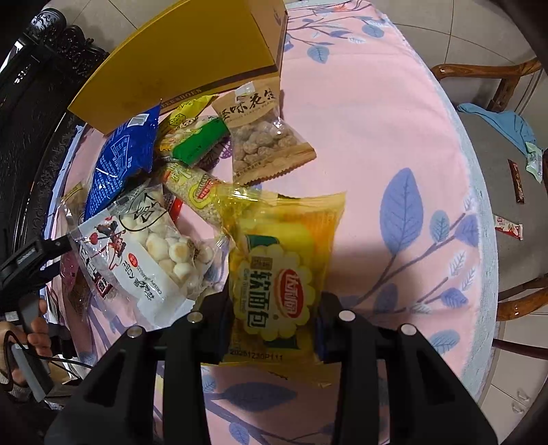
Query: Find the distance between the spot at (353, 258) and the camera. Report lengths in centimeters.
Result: 12.2 cm
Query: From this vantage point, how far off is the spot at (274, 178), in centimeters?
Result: 15.4 cm
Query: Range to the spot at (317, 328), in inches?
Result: 3.0 in
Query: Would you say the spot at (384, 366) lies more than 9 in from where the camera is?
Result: No
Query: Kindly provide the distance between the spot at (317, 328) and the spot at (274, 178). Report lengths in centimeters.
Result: 11.0 cm
